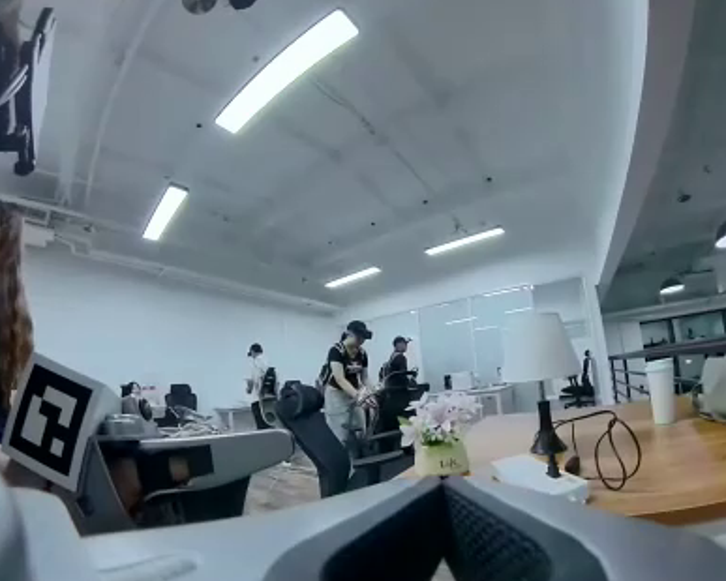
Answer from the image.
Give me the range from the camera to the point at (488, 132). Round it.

Around 10 ft.

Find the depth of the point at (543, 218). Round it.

Looks like 14 ft.

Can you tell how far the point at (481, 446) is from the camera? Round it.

2 ft from the camera.

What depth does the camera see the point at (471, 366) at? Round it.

Approximately 14 ft.

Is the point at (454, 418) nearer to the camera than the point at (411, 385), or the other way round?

Going with the point at (454, 418).

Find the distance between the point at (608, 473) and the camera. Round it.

Approximately 1 ft.

